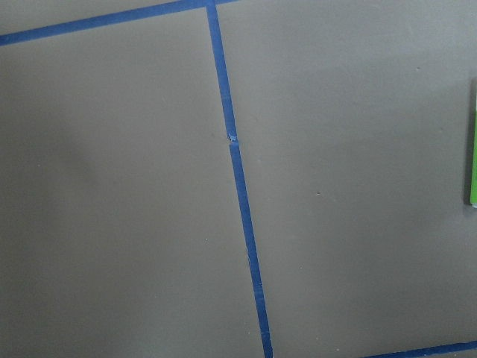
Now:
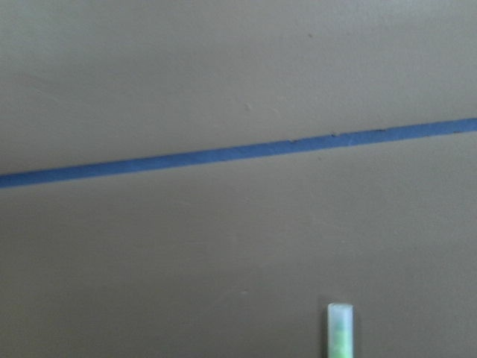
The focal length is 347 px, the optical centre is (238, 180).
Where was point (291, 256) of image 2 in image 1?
[451, 42]
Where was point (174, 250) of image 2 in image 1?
[367, 42]
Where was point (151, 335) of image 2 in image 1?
[352, 102]
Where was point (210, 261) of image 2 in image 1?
[393, 49]
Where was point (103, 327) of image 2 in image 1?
[318, 99]
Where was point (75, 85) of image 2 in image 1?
out of view
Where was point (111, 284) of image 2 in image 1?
[322, 69]
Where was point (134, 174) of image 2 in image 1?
out of view
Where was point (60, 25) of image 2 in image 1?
out of view
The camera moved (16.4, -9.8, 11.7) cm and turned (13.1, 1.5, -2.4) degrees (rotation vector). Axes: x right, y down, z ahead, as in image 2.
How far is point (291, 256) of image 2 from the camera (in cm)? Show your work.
Same point in image 1: (451, 42)
Lens distortion: small
Corrected for the turn = (451, 42) rotated by (-13.1, -1.5, 2.4) degrees = (431, 137)
Disparity in x = 431 − 291 = 140 px
Pixels from centre = 431 − 238 = 193 px
Depth = (focal length × move right − pixels from centre × move ahead) ÷ disparity = (347 × 16.4 − 193 × 11.7) ÷ 140 = (5690.8 − 2258.1) ÷ 140 = 3432.7 ÷ 140 = 24.5 cm
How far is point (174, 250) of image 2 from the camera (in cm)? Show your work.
Same point in image 1: (367, 42)
Lens distortion: small
Corrected for the turn = (367, 42) rotated by (-13.1, -1.5, 2.4) degrees = (353, 133)
Disparity in x = 353 − 174 = 179 px
Pixels from centre = 353 − 238 = 115 px
Depth = (focal length × move right − pixels from centre × move ahead) ÷ disparity = (347 × 16.4 − 115 × 11.7) ÷ 179 = (5690.8 − 1345.5) ÷ 179 = 4345.3 ÷ 179 = 24.3 cm
